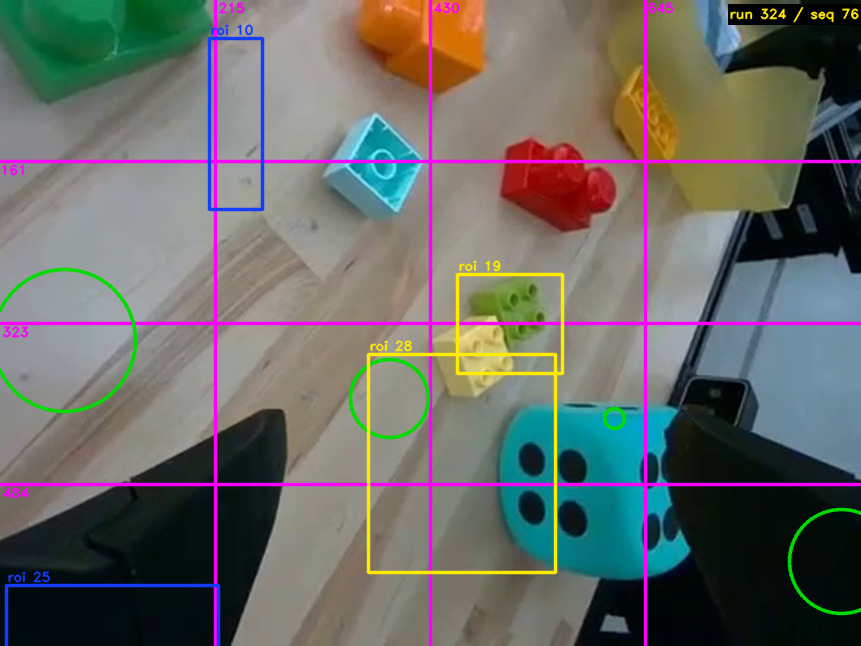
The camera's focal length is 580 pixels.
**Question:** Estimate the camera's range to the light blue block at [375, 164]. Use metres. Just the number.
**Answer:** 0.262

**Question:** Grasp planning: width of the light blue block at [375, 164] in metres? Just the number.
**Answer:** 0.037

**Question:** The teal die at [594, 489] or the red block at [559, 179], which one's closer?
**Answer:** teal die

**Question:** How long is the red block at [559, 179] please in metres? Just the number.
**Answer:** 0.067

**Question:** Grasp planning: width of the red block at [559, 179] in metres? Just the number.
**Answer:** 0.045

